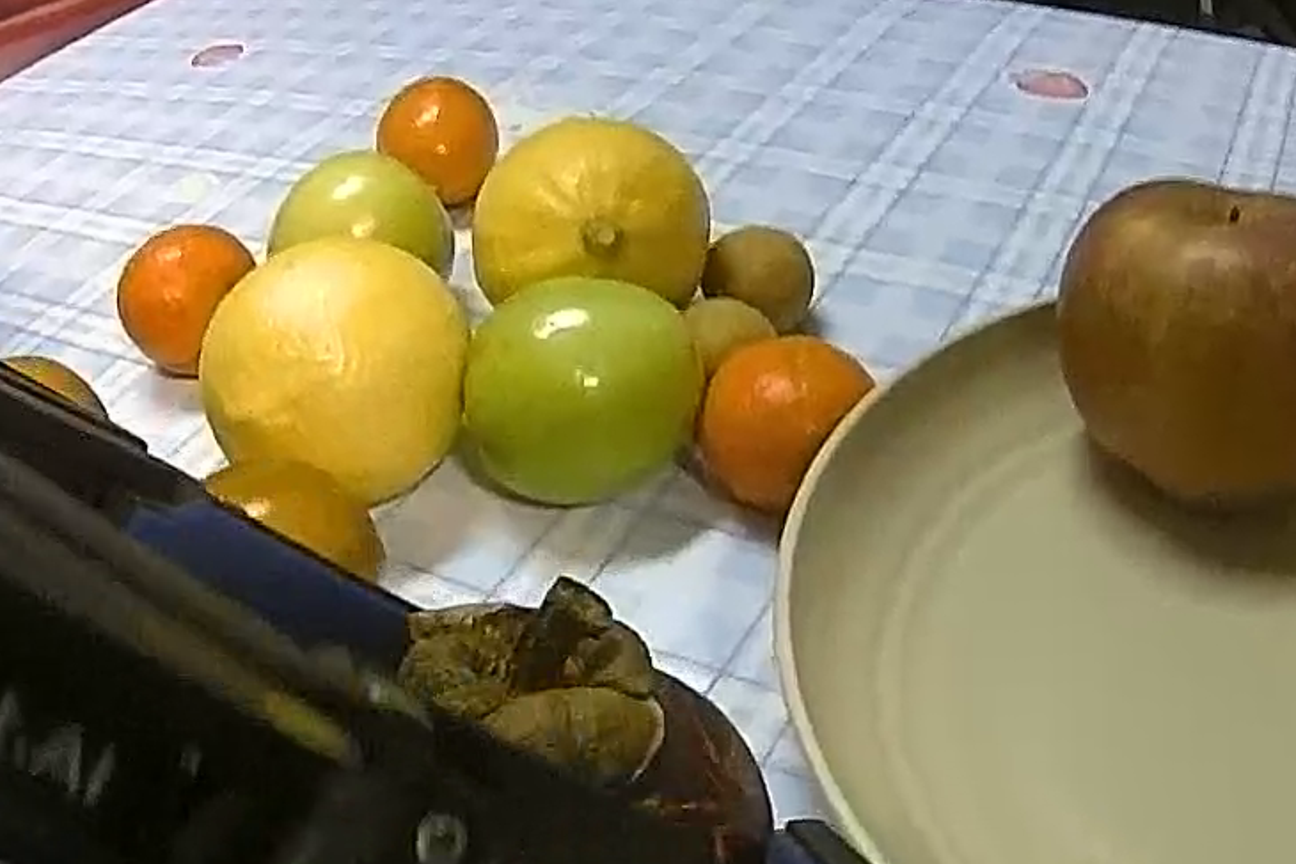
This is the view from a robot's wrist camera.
> If the lemon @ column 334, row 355 were slid sideways to the farther side edge of the photo, which edge would it reach, right or left?
A) left B) right
B
> In a list sorted by decreasing x-coordinate, would an object exactly at the image centre come before or after the lemon?
A) after B) before
B
